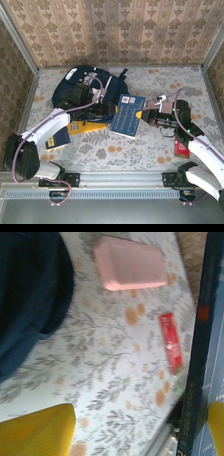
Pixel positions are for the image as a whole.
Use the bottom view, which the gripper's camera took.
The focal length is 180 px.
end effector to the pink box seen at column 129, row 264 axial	31.0 cm.
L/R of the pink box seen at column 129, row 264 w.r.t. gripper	Left.
